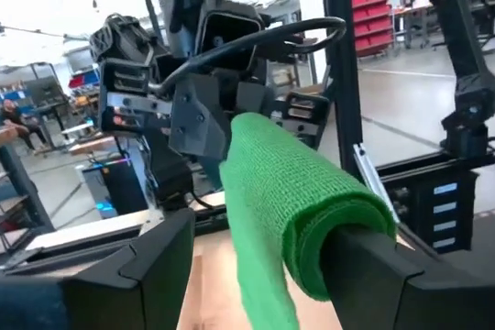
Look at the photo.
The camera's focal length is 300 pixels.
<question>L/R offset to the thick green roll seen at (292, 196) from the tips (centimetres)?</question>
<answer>Right by 1.1 cm.</answer>
